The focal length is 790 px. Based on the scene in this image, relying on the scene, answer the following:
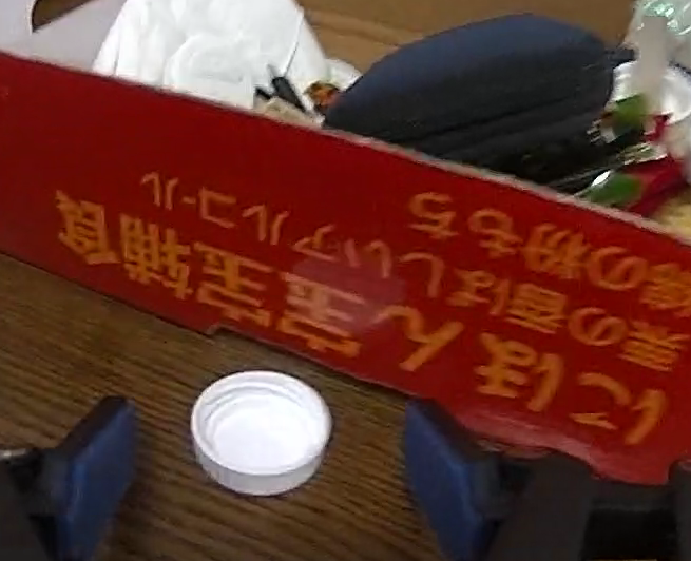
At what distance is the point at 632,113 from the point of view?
0.19m

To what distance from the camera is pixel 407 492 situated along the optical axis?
16.8cm

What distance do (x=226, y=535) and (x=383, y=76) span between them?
0.11m

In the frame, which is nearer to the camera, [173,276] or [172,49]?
[173,276]

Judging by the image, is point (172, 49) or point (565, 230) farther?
point (172, 49)

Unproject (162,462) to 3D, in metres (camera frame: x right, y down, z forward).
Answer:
(-0.040, 0.041, 0.167)

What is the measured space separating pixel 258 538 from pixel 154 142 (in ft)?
0.28

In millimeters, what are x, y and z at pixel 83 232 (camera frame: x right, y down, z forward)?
(-67, -12, 193)

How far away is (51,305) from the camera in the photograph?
0.20m

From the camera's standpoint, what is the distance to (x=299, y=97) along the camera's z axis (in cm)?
24.9

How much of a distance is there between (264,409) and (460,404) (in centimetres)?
4.4

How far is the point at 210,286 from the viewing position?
0.18 meters

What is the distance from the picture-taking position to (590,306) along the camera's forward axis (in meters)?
0.15

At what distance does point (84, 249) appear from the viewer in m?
0.20

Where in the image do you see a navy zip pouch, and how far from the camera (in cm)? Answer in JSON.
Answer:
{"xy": [472, 92], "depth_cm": 16.5}

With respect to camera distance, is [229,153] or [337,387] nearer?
[229,153]

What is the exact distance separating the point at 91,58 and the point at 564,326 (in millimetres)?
217

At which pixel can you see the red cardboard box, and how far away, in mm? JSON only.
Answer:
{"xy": [377, 250], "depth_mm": 159}

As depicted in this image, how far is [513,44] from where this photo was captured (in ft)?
0.54
